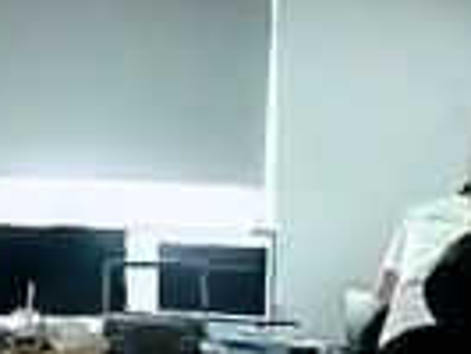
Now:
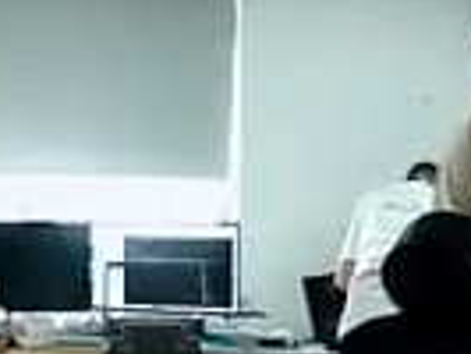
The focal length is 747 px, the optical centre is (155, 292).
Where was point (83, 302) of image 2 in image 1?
[117, 307]
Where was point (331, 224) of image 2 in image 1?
[369, 235]
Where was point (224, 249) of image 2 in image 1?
[259, 257]
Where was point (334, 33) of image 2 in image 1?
[371, 43]
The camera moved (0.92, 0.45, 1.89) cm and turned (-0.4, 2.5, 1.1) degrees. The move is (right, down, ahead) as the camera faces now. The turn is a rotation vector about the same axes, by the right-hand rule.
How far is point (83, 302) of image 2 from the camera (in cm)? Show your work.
In image 1: (117, 307)
Lens distortion: small
Without the rotation = (117, 307) rotated by (0.4, -2.5, -1.1) degrees = (84, 303)
Disparity in x = 84 - 83 = 1 px, too small to triangulate
Estimated depth ≈ 272.6 cm
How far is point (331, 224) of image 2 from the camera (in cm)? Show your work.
In image 1: (369, 235)
Lens distortion: too large to triangulate
Estimated depth ≈ 296.5 cm
